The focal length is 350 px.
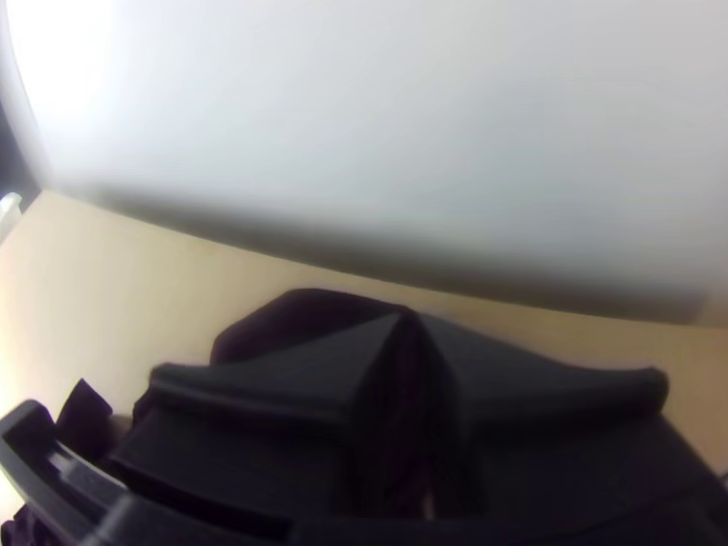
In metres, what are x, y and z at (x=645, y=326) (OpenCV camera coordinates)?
(0.242, 0.056, 0.228)

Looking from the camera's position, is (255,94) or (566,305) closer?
(255,94)

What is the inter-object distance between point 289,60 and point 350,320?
243 mm

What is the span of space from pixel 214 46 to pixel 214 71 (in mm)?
31

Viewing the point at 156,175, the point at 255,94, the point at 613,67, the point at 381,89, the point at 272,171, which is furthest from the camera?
the point at 156,175

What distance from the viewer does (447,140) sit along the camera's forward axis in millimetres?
296

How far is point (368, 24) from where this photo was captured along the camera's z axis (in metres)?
0.233

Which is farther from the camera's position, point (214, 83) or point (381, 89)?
point (214, 83)

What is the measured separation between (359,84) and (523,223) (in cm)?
22.1

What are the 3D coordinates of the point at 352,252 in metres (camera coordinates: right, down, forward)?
(-0.016, -0.028, 0.466)

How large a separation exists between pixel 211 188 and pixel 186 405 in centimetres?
48.9

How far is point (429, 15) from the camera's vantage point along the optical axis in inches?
8.33

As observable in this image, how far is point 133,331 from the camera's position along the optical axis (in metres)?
0.280

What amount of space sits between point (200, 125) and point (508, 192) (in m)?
0.377

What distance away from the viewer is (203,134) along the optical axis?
1.286 ft

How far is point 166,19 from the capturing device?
10.63 inches

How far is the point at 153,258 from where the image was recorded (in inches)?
13.30

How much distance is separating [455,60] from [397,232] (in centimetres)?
21.6

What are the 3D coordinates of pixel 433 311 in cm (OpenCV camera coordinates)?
(5.4, 3.1, 27.0)

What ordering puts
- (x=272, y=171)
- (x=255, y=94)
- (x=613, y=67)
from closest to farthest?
(x=613, y=67), (x=255, y=94), (x=272, y=171)

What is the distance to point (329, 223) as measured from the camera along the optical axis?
43.9 centimetres

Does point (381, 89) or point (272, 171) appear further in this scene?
point (272, 171)

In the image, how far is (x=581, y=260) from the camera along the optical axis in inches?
13.73
